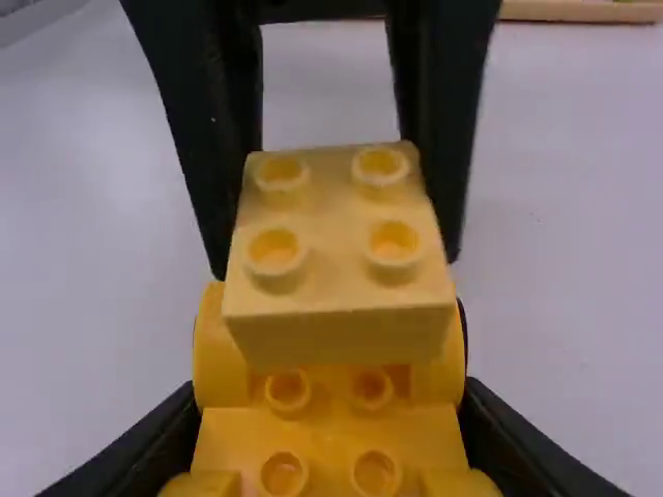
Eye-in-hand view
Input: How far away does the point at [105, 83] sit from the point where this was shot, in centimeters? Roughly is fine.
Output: 25 centimeters
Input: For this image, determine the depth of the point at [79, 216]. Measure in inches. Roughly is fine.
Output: 6 inches
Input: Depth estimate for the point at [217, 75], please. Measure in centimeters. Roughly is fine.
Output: 6 centimeters
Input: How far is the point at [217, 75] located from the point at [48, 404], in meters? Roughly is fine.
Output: 0.10 meters
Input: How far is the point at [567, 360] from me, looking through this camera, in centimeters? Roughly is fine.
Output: 11 centimeters
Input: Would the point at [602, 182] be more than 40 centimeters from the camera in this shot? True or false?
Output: False
